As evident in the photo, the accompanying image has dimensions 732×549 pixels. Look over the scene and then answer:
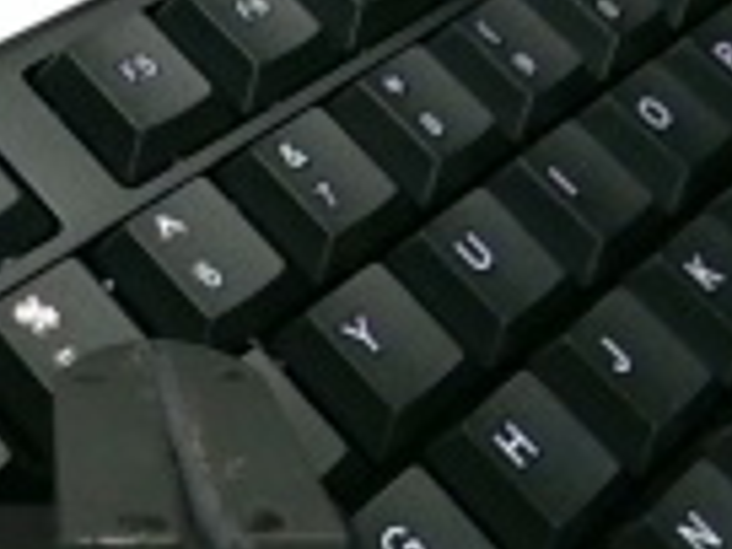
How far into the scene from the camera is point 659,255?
152 mm

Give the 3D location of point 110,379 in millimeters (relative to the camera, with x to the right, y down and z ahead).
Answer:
(-20, 8, 92)

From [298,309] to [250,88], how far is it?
2.8 cm

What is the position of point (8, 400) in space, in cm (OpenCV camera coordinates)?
(-3.4, 1.2, 10.9)

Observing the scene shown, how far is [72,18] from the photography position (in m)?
0.138

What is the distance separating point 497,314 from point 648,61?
58mm

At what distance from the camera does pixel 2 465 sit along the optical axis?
10.3 centimetres

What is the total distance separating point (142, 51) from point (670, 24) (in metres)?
0.080

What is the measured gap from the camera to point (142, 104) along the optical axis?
0.431ft

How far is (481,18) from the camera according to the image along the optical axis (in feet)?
0.529

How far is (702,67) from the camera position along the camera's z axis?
173 mm

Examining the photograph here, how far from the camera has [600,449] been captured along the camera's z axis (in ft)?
0.434

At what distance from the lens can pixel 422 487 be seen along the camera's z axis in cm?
12.1

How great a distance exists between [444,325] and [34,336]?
0.152ft

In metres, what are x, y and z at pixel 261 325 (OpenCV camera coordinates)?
(-0.011, 0.006, 0.127)

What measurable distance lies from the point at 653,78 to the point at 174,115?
2.66 inches

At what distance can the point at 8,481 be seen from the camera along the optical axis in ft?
0.337

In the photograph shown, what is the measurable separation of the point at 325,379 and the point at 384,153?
31 millimetres
